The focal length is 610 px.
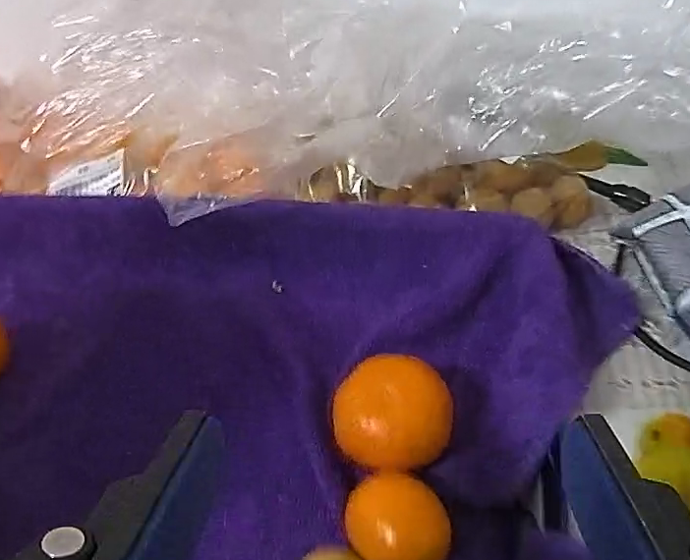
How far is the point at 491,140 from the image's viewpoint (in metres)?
0.241

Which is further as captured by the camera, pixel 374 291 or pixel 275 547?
pixel 374 291

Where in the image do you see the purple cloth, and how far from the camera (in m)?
(204, 307), 0.279 m

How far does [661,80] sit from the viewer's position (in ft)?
0.682

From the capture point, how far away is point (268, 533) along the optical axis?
198 millimetres

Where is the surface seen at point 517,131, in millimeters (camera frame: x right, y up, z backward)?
(71, 62, -240)

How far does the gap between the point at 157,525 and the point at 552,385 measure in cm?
15.3

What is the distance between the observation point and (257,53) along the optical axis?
301mm

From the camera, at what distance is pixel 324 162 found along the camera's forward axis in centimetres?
28.5

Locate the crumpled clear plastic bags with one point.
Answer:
(380, 70)

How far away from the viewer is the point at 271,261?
28.4cm

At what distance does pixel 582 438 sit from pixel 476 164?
21.5cm

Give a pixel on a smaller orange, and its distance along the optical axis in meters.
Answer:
(396, 525), 0.173 meters

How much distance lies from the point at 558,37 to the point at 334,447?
18.8 centimetres

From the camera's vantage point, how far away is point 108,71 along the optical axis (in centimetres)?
31.9

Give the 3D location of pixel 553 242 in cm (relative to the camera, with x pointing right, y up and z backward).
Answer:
(9.1, 1.6, -25.4)

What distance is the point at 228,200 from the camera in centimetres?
28.1

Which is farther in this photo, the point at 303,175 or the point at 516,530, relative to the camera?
the point at 303,175

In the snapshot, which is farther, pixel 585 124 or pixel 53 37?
pixel 53 37

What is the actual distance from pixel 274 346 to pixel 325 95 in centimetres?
12.4
